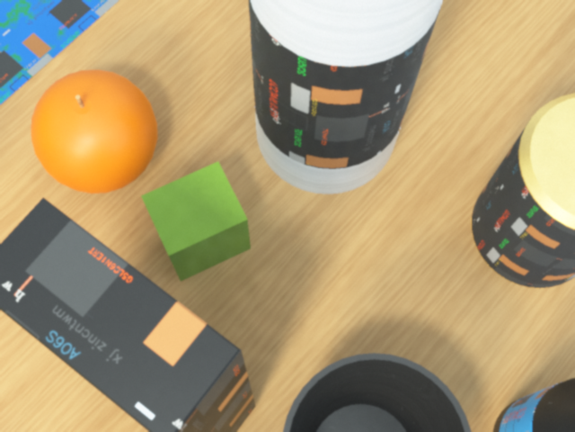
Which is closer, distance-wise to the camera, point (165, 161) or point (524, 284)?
point (524, 284)

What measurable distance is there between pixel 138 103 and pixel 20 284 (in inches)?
7.59

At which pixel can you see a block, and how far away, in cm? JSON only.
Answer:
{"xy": [199, 220], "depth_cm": 42.7}

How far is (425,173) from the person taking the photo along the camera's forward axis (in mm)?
495

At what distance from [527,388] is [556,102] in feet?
0.541

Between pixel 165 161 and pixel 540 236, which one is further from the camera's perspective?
pixel 165 161

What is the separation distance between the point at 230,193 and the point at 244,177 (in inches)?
2.46

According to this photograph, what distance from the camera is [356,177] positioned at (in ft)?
1.552

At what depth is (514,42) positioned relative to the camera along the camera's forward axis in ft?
1.727

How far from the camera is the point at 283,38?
34.1 centimetres

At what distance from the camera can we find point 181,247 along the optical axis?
0.422 m

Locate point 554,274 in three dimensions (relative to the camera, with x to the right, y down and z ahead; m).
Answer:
(0.146, 0.032, 0.438)

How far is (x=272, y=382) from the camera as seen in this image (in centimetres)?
45.3

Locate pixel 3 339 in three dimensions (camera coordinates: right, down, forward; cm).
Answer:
(-16.3, 7.1, 45.9)

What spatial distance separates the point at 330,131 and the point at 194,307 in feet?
0.446

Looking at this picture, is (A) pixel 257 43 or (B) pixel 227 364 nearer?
(B) pixel 227 364

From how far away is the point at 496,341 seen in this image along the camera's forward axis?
462 mm

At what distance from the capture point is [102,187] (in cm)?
45.4
